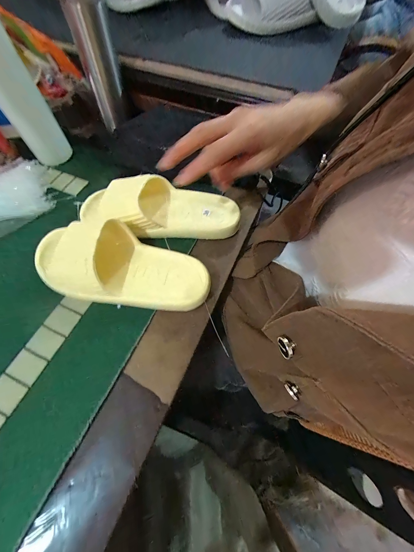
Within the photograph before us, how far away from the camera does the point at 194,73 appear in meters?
0.361

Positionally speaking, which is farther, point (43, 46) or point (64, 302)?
point (43, 46)

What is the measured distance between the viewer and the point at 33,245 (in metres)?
0.364

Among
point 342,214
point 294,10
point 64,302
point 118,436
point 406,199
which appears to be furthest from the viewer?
point 294,10

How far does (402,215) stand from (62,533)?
0.384 meters

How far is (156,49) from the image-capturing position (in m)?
0.509

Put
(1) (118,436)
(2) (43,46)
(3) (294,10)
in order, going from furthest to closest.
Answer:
1. (3) (294,10)
2. (2) (43,46)
3. (1) (118,436)

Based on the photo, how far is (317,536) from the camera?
0.698 metres

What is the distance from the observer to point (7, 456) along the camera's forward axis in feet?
0.711

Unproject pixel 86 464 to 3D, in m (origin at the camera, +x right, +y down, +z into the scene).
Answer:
(-0.120, 0.189, 0.215)

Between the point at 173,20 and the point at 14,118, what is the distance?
42.9 cm

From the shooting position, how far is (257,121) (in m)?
0.211

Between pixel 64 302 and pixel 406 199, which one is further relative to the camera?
pixel 64 302

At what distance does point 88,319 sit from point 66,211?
0.677 ft

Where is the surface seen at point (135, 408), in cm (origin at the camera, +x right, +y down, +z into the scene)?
(-7.9, 14.6, 23.6)

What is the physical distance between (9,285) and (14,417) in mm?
221

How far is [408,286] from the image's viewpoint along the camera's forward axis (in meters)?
0.140

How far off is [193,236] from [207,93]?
10.49 inches

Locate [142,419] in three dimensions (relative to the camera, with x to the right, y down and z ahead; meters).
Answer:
(-0.069, 0.156, 0.232)

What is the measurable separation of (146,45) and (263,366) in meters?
0.699

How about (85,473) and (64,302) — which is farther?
(64,302)

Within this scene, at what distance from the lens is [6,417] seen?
0.756ft

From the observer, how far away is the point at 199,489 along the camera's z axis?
0.487 m
